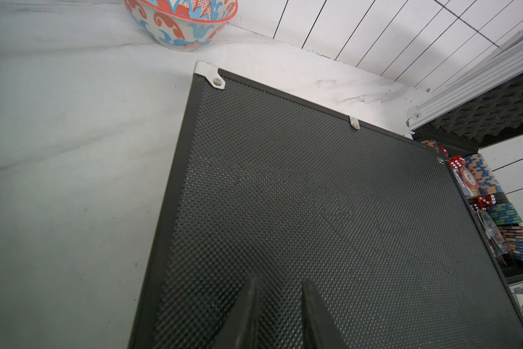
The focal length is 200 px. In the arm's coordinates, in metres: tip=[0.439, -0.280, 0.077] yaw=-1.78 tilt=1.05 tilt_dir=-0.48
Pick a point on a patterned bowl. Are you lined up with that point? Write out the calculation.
Patterned bowl: at (167, 22)
Going straight down, the gripper lands at: (261, 289)
Offset right in the image ≈ -0.090 m
Offset up in the image ≈ 0.210 m
Image right, in the arm's axes = (cos(yaw), sin(yaw)) = (cos(-1.78), sin(-1.78)) = (-0.208, -0.978)
Image up, in the arm's axes = (-sin(yaw), cos(yaw)) = (0.978, -0.208)
Move = offset right × image right + offset up × image up = -0.090 × (-0.208, -0.978) + 0.210 × (0.978, -0.208) = (0.224, 0.044) m
Target = tip + move = (0.439, -0.280) + (0.224, 0.044) = (0.663, -0.236) m
Length of the move = √(0.224² + 0.044²) = 0.228 m
Lined up (within 0.02 m)? 0.228 ≥ 0.02, so no
